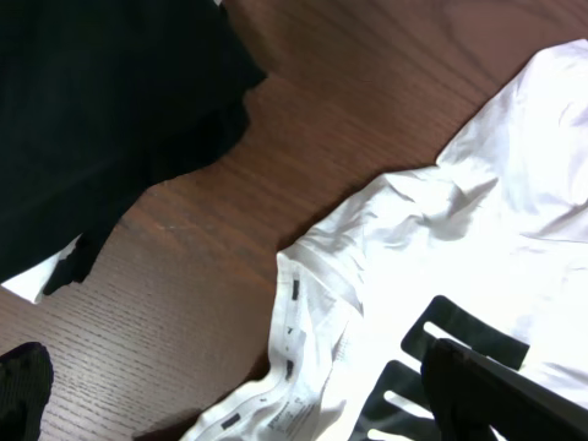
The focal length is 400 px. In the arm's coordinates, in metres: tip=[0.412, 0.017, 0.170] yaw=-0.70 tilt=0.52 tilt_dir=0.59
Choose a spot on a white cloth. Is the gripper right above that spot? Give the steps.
White cloth: pixel (489, 230)
Where the gripper would land: (195, 279)
Error right in the image ≈ 0.216 m
Error up in the image ≈ 0.037 m
Image right, in the arm's axes = (cos(yaw), sin(yaw)) = (cos(-0.70), sin(-0.70)) = (0.765, -0.644)
Image up, in the arm's axes = (-sin(yaw), cos(yaw)) = (0.644, 0.765)
Move = error right * image right + error up * image up = 0.216 * (0.765, -0.644) + 0.037 * (0.644, 0.765) = (0.189, -0.111) m
Goal = tip + move = (0.412, 0.017) + (0.189, -0.111) = (0.601, -0.094) m
Distance to move = sqrt(0.189^2 + (-0.111)^2) = 0.219 m
Lined up (within 0.02 m)? 0.219 >= 0.02, so no
